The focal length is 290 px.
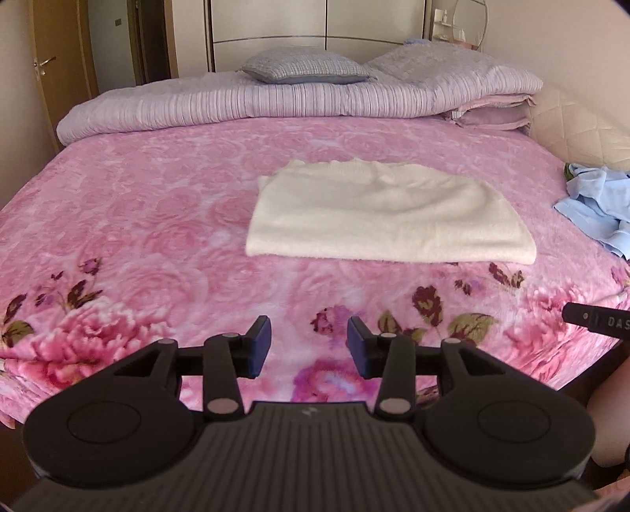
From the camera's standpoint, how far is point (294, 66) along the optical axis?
2.791ft

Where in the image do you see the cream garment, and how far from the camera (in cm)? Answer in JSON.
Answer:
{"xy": [386, 212], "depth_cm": 42.0}

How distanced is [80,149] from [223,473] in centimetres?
114.3

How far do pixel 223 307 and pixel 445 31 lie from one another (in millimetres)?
2426

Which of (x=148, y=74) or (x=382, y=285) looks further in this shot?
(x=148, y=74)

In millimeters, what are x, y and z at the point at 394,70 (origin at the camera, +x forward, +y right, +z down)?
(1120, 392, -827)

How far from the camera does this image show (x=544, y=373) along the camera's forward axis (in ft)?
0.879

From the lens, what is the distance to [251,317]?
1.056 feet

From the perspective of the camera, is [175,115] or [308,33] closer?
[175,115]

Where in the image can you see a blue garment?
(594, 209)

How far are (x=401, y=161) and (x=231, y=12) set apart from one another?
6.456 ft

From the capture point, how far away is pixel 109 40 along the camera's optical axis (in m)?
2.102

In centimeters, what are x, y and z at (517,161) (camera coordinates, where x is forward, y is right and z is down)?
(74.1, 67.4, -28.8)

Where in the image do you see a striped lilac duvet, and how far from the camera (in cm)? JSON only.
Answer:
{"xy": [276, 102], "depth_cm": 83.3}

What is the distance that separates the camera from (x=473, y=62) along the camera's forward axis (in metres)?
0.860

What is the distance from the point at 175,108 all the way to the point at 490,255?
0.948 metres

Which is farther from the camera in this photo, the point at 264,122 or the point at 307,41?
the point at 307,41

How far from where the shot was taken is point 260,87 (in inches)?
32.70

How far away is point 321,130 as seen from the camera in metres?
0.793

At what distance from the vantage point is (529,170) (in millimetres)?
700
